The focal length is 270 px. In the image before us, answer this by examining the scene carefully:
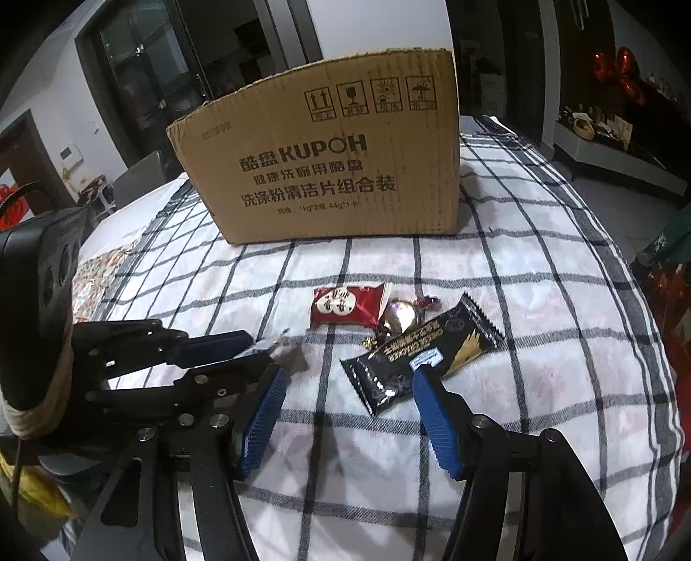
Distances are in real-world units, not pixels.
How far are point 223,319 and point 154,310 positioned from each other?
118 mm

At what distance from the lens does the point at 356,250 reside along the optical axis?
22.8 centimetres

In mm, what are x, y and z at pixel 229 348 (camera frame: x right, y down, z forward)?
(-78, 33, 158)

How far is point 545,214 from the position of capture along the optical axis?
0.683 ft

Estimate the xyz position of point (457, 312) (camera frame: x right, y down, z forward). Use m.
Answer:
(0.068, 0.009, 0.160)

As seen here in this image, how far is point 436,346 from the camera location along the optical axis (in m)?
0.149

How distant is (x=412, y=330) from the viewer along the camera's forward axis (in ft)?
0.522

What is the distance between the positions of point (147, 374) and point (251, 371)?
0.150 metres

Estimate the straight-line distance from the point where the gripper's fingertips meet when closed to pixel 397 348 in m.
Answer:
0.037

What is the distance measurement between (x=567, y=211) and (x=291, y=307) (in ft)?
0.973

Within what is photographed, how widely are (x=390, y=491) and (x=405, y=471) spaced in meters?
0.014

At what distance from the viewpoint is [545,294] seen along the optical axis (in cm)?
16.0

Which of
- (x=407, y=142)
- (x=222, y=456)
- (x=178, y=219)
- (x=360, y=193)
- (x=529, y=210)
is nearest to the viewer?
(x=222, y=456)

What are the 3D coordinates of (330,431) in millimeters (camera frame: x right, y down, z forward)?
(-11, 78, 141)

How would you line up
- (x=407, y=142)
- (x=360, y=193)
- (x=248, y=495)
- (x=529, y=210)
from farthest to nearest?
(x=529, y=210) → (x=360, y=193) → (x=407, y=142) → (x=248, y=495)

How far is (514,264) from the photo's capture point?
18.2 centimetres

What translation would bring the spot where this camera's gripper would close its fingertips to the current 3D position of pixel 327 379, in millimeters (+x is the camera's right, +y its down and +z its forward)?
(-15, 15, 32)

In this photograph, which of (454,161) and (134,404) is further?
(454,161)

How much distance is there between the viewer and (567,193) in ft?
0.720

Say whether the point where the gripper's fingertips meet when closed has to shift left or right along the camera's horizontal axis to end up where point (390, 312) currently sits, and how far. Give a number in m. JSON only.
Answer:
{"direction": "right", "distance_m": 0.024}

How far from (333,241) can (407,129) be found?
12.5 cm

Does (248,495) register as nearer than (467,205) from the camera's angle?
Yes

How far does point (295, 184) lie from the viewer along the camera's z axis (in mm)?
195

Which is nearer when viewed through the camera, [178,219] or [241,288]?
[241,288]

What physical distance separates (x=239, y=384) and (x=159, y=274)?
0.872 ft

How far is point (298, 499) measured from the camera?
117 mm

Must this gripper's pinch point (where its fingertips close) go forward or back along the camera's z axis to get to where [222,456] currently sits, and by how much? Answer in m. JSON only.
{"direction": "back", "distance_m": 0.068}
